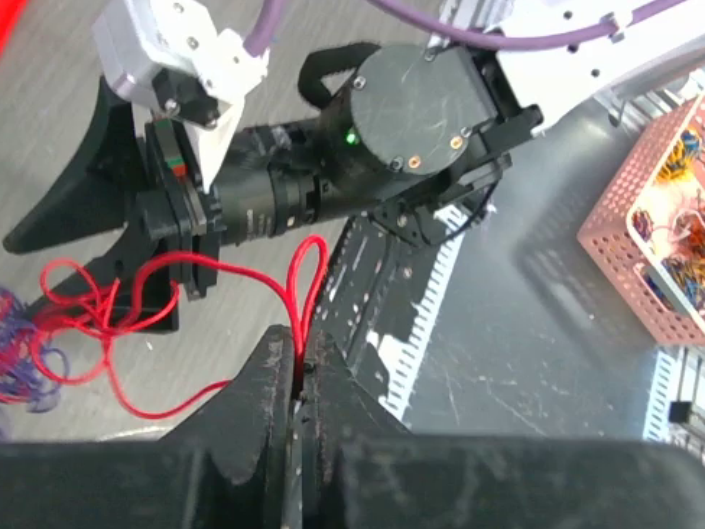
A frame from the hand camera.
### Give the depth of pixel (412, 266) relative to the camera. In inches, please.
26 in from the camera.

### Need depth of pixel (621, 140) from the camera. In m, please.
Maybe 0.90 m.

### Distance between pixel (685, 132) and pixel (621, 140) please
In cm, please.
It's about 8 cm.

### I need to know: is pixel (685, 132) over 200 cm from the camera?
No

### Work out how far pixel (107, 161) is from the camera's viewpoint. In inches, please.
It's 12 in away.

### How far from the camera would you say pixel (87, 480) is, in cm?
It's 3 cm away.

